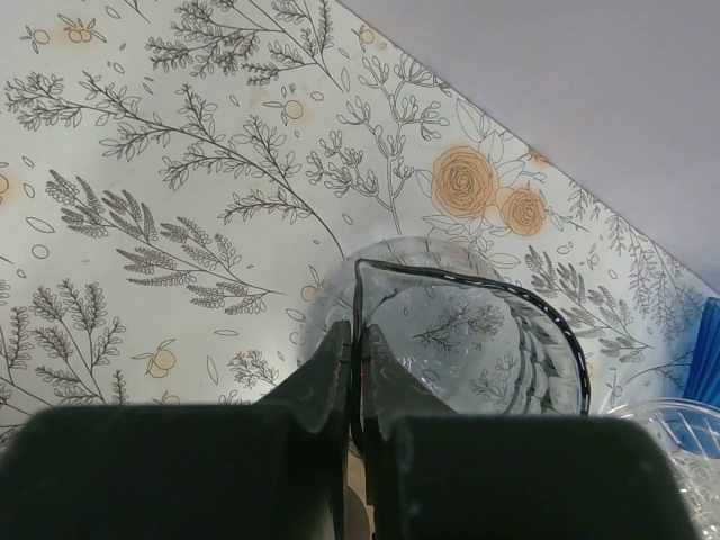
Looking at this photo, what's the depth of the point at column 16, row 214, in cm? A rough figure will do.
~18 cm
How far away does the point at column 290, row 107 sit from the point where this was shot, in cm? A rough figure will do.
~21 cm
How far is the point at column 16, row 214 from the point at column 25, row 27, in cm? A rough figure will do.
~8 cm
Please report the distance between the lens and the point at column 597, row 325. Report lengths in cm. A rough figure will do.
~27 cm
